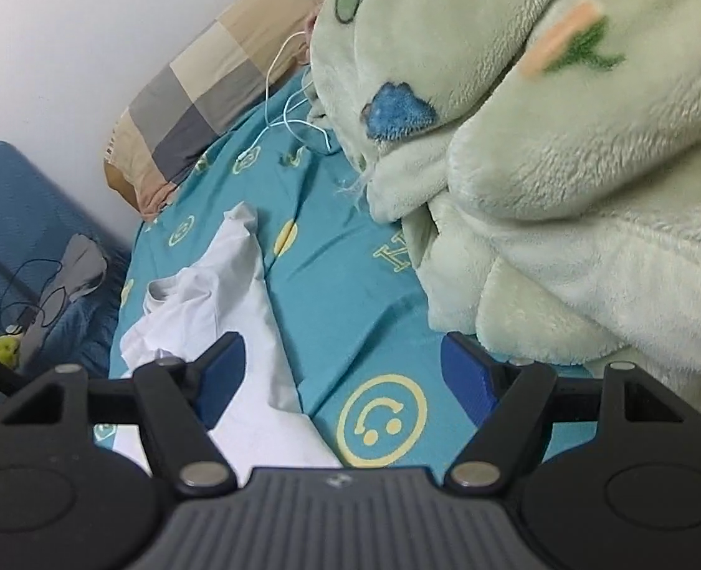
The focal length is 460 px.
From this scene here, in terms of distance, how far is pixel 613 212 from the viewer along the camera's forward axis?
15.8 cm

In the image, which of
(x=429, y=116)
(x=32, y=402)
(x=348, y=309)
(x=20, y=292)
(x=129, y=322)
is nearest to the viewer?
(x=32, y=402)

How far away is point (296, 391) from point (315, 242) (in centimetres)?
19.9

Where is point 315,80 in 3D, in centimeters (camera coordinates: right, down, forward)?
(-3.6, -20.8, 44.3)

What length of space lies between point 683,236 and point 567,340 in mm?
95

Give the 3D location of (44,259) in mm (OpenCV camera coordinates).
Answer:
(-1012, -59, 1299)

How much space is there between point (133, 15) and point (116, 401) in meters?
1.34

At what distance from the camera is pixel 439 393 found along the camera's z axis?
0.32m

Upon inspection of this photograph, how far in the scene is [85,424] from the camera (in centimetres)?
6.6

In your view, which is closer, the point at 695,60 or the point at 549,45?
the point at 695,60

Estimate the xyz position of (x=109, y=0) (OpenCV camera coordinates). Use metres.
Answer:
(-0.678, -0.774, 0.985)

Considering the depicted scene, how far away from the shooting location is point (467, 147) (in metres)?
0.17

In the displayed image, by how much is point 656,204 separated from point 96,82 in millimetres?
1404

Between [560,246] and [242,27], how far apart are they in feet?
3.43

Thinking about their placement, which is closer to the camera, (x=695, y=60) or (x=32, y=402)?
(x=32, y=402)

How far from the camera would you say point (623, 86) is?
0.12 meters

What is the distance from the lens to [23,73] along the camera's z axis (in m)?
1.03

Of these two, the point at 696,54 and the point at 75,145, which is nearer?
the point at 696,54

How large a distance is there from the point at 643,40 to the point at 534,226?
0.325ft

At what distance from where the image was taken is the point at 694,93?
101 mm

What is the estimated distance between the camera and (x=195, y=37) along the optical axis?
1028 millimetres

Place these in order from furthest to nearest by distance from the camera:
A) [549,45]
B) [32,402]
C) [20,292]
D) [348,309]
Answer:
[20,292] → [348,309] → [549,45] → [32,402]

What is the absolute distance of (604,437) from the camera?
0.207 feet
